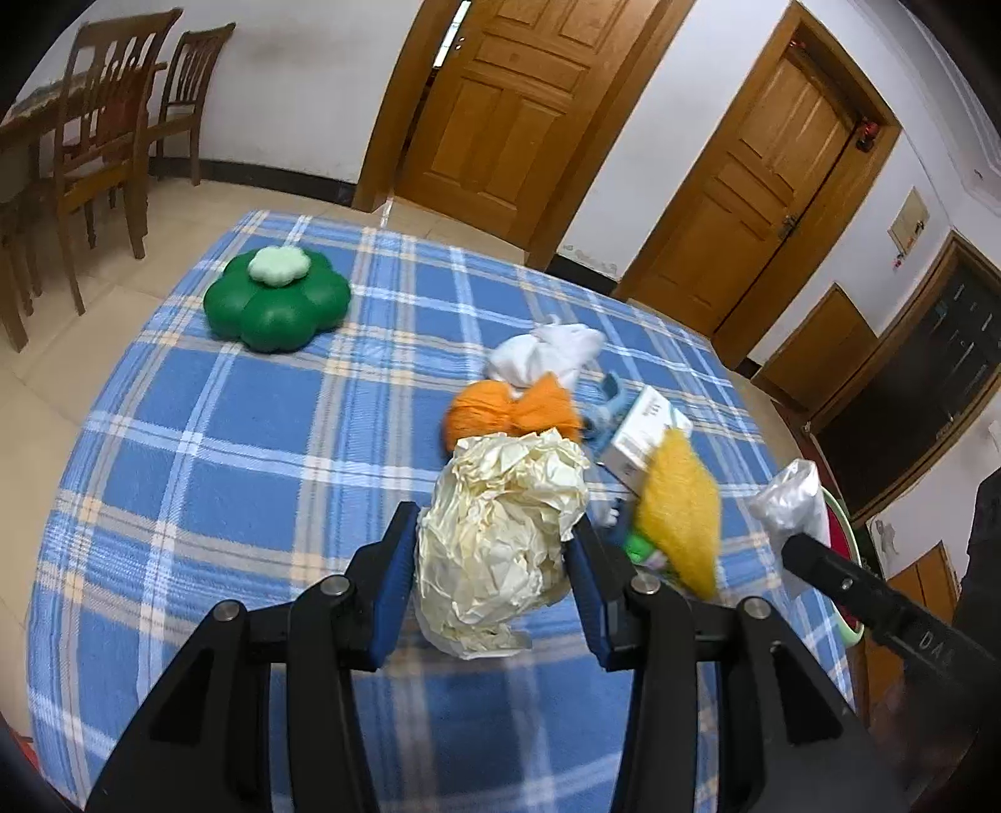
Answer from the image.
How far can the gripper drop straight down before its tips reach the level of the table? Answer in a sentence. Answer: The drop is 4.5 cm.
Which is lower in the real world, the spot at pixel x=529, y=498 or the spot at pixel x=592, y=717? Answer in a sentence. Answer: The spot at pixel x=592, y=717 is lower.
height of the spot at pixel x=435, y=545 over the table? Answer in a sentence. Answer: Its height is 6.7 cm.
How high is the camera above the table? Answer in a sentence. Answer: It's 15.6 cm up.
